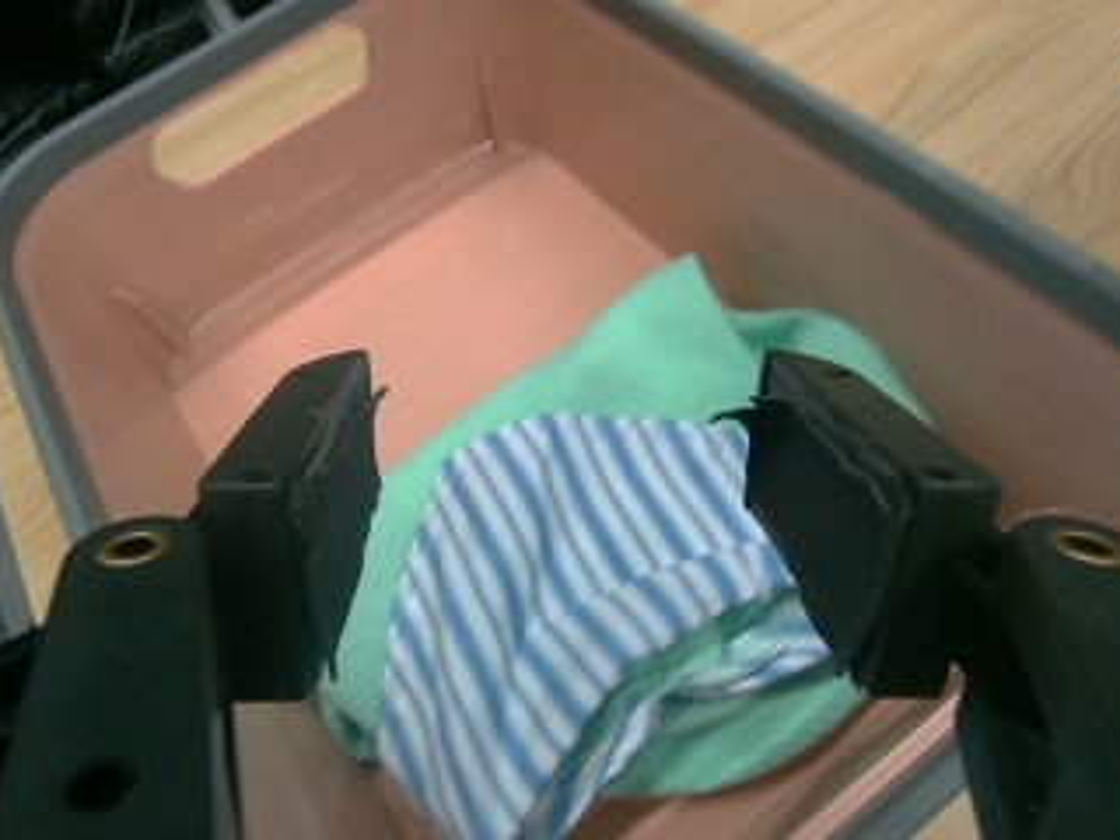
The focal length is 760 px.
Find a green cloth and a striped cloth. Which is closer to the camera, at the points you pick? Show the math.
Green cloth: pixel (663, 358), depth: about 22.6 cm
Striped cloth: pixel (589, 544), depth: about 20.2 cm
Depths: 20.2 < 22.6
Answer: striped cloth
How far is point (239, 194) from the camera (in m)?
0.272
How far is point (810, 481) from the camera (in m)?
0.094
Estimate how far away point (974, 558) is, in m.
0.075
